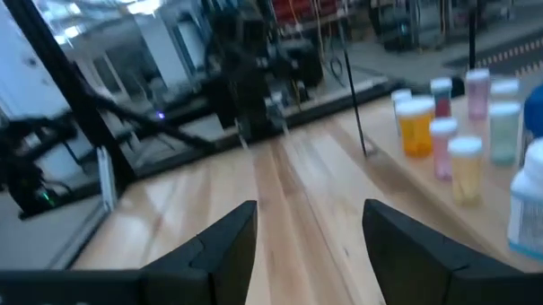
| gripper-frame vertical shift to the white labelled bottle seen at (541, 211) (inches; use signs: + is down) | 1.5 |
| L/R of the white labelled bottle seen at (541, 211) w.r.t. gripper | right |
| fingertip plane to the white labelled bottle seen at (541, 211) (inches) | 2.7 |
